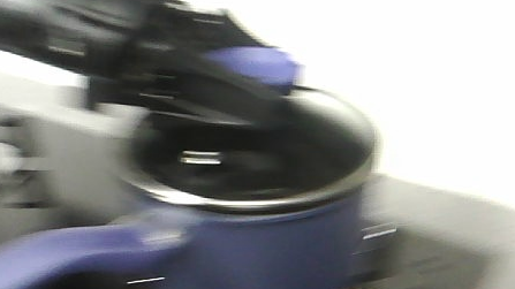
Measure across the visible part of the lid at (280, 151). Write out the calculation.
Real size ≈ 15.5 cm
Endpoints: (123, 178), (374, 136)
Apparent size = √((374 − 123)² + (178 − 136)²) = 254 px
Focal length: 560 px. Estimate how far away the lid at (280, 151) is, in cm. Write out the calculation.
Distance from the camera = focal length × real size / apparent size = 560 × 15.5 / 254 = 34.2 cm
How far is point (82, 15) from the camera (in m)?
0.297
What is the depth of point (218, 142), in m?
0.337
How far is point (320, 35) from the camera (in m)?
0.578
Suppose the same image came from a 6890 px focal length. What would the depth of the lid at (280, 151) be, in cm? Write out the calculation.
Distance from the camera = focal length × real size / apparent size = 6890 × 15.5 / 254 = 420.5 cm
